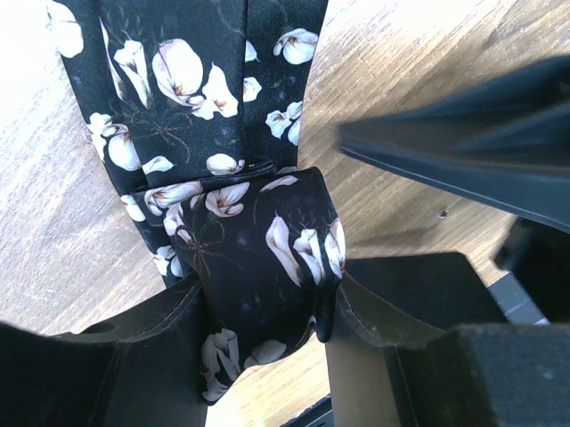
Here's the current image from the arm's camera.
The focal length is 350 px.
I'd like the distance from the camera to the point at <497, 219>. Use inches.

8 inches or so.

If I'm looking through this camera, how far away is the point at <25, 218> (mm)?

117 millimeters from the camera.

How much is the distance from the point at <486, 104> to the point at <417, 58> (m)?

It comes to 0.03 meters.

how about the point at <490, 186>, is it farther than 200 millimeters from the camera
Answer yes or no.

no

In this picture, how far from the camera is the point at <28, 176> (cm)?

The depth is 11 centimeters.

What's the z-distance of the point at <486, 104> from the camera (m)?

Roughly 0.12 meters from the viewpoint.

